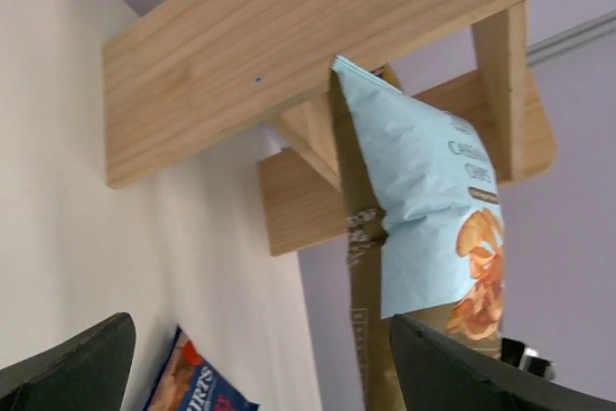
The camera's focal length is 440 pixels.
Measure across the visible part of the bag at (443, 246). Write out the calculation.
Physical span ≈ 11.6 cm
Edge pixels: (348, 256), (502, 240)
Apparent span = sqrt((502 - 348)^2 + (256 - 240)^2) = 155 px
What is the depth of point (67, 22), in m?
0.504
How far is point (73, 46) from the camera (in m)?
0.502
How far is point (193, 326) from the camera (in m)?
0.564
